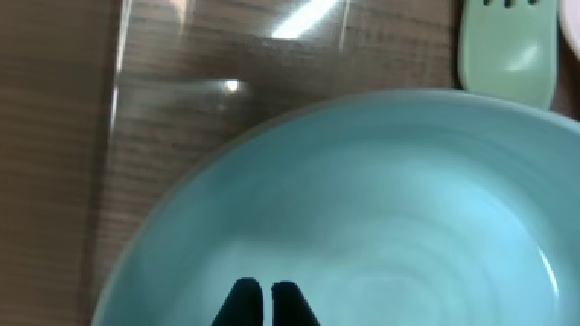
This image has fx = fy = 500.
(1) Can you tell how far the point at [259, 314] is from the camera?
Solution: It's about 8.1 centimeters away.
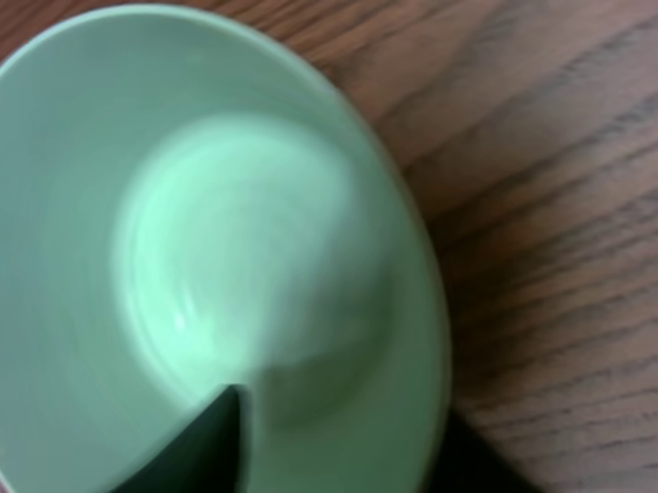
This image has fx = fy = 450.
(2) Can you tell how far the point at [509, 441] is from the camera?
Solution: It's about 11.1 centimeters away.
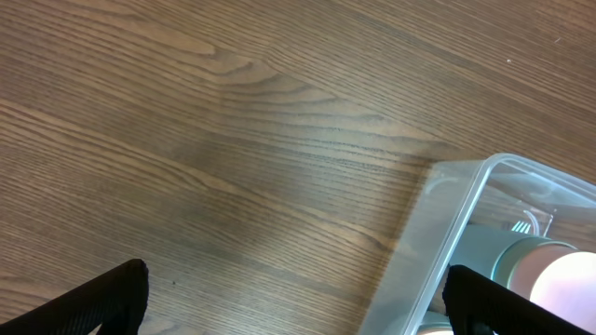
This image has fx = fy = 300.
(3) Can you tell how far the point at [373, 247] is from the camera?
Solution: It's about 33.1 centimeters away.
